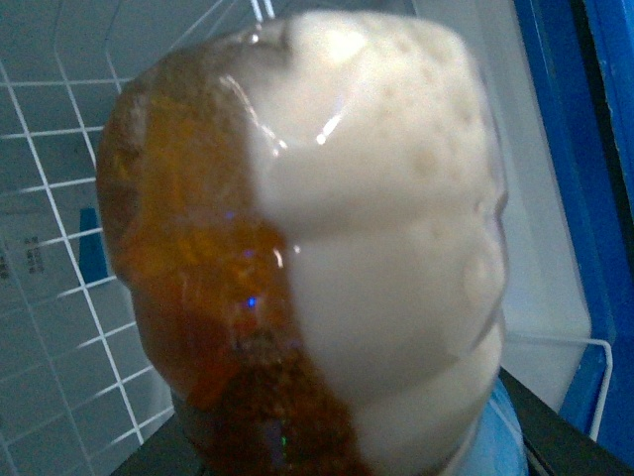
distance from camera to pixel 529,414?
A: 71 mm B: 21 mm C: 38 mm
A

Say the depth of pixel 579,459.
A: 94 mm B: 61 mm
B

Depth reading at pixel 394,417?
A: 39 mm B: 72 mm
B

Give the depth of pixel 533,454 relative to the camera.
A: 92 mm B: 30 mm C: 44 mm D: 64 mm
D

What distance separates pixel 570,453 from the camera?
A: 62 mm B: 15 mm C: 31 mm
A

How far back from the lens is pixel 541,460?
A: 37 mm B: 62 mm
B

